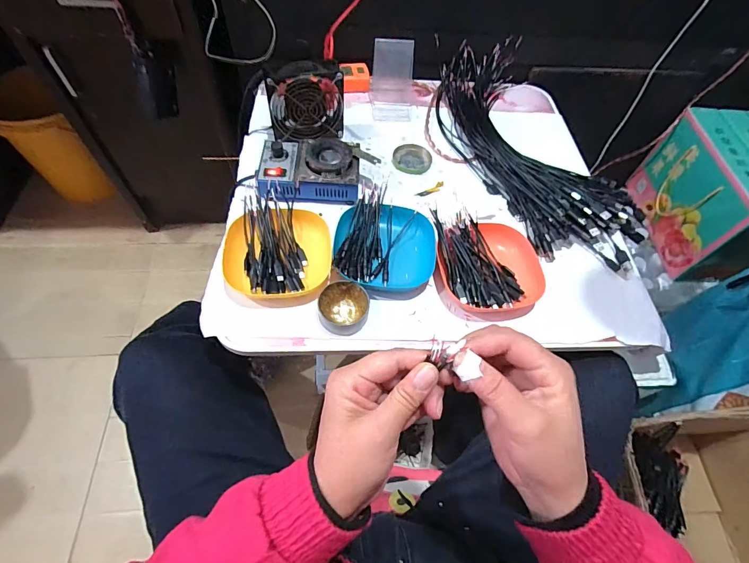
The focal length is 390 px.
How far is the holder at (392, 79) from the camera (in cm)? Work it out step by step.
Edges: (394, 38), (389, 121)
Physical size ≈ 15.5 cm
Size in the image = √((394 - 389)² + (121 - 38)²) = 83 px
Distance from the camera = focal length · physical size / size in the image = 390 · 15.5 / 83 = 72.8 cm
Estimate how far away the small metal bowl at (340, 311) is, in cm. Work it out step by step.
Edges: (343, 280), (343, 335)
Physical size ≈ 7.0 cm
Size in the image = 335 - 280 = 55 px
Distance from the camera = focal length · physical size / size in the image = 390 · 7.0 / 55 = 49.6 cm
